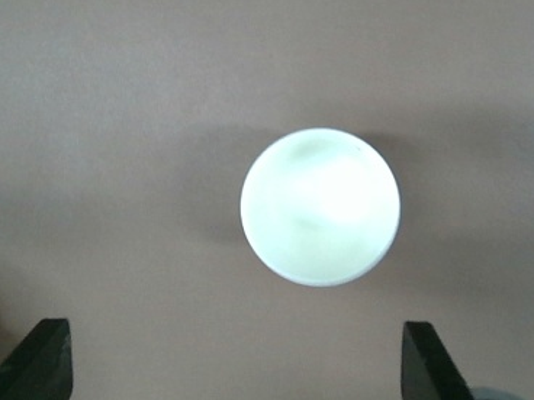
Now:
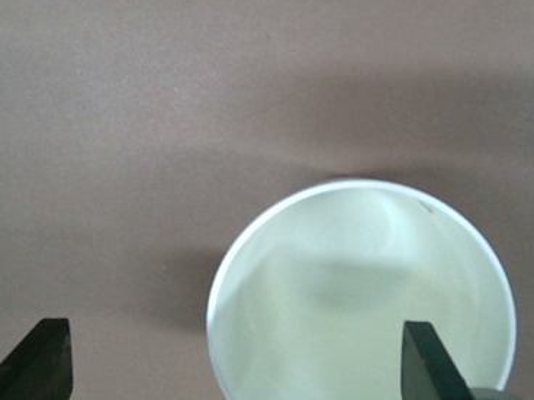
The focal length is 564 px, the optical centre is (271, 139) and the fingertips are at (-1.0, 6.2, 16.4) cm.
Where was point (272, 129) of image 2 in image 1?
[272, 112]
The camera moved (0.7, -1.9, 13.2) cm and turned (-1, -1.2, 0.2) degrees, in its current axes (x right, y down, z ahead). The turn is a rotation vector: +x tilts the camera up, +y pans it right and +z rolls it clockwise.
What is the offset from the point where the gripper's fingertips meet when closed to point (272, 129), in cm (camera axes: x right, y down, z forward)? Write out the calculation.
In image 1: (272, 112)
Lens distortion: small
Without the rotation = (272, 112) rotated by (1, 1.2, -0.2) degrees = (284, 102)
Parallax in y = 102 − 129 = -27 px
Pixels from centre = 102 − 139 = -37 px
Depth = (focal length × move down − pixels from centre × move ahead) ÷ parallax = (564 × (-1.9) − (-37) × 13.2) ÷ (-27) = (-1071.6 − (-488.4)) ÷ (-27) = -583.2 ÷ (-27) = 21.6 cm
Right of the camera = (x − centre x) × depth ÷ focal length = (272 − 271) × 21.6 ÷ 564 = 0.0 cm
Down from the camera = (y − centre y) × depth ÷ focal length = (129 − 139) × 21.6 ÷ 564 = -0.4 cm
Offset = (right, down, depth) − fingertips = (0.0, -0.4, 21.6) − (-1.0, 6.2, 16.4) = (1.0, -6.6, 5.2) cm
Between the fingers? no
